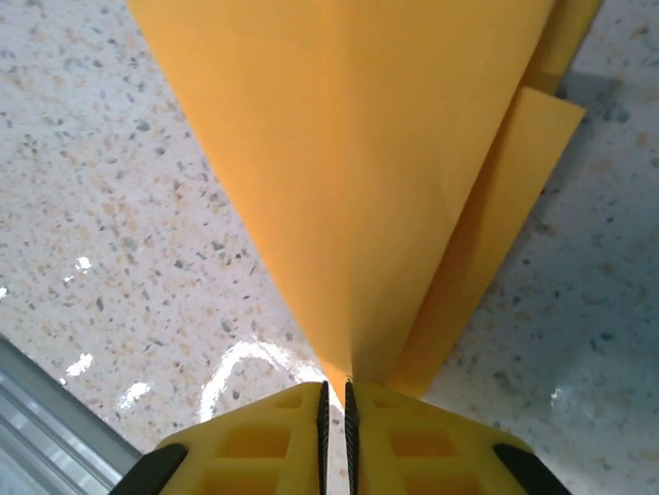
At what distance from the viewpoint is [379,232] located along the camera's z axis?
3.23 inches

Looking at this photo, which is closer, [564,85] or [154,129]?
[564,85]

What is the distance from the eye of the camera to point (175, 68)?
0.305 ft

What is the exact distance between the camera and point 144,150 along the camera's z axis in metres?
0.111

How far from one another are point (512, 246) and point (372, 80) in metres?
0.041

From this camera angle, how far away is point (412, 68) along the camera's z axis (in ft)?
0.225

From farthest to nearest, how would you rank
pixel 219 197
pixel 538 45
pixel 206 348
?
pixel 206 348 → pixel 219 197 → pixel 538 45

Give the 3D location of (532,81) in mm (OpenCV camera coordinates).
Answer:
(33, -28, 65)

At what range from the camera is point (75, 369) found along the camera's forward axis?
170mm

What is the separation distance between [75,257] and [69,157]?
0.037 metres

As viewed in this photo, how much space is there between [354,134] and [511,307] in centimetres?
4.7

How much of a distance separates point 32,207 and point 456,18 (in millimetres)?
152

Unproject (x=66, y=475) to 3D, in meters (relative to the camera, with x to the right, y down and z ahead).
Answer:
(-0.141, 0.120, 0.213)

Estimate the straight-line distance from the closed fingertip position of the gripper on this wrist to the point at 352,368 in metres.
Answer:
0.009

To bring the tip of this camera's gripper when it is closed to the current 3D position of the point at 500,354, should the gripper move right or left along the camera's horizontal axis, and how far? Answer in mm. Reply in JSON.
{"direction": "right", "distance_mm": 35}

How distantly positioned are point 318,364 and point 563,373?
2.28 inches

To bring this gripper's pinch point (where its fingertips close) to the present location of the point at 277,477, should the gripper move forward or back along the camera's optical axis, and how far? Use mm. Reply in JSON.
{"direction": "back", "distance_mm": 37}

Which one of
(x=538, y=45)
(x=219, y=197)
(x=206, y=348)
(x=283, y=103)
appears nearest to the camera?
(x=538, y=45)

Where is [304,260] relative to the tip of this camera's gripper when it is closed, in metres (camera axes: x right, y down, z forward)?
(-0.008, -0.033, 0.002)

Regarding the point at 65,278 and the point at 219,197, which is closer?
the point at 219,197

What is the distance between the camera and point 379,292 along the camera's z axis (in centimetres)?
8.8

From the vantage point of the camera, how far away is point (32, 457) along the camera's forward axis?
0.224 metres

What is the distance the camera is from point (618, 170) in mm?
66

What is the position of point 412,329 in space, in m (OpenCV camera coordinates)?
(0.018, 0.017, 0.089)

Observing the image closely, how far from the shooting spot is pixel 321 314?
0.097 m

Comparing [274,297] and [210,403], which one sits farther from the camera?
[210,403]

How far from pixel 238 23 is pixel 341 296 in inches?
2.43
